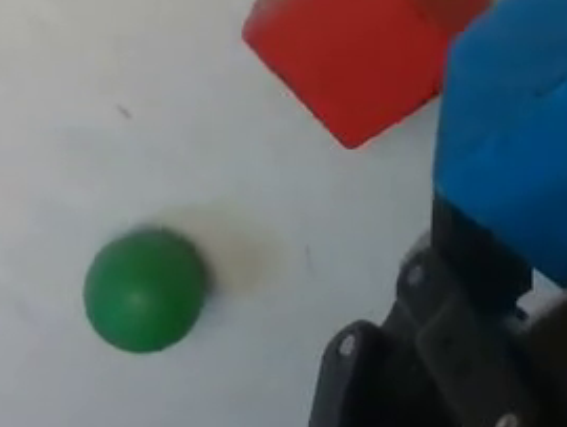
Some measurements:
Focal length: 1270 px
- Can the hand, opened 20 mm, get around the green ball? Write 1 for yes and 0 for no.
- 0
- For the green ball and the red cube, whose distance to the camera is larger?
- the green ball
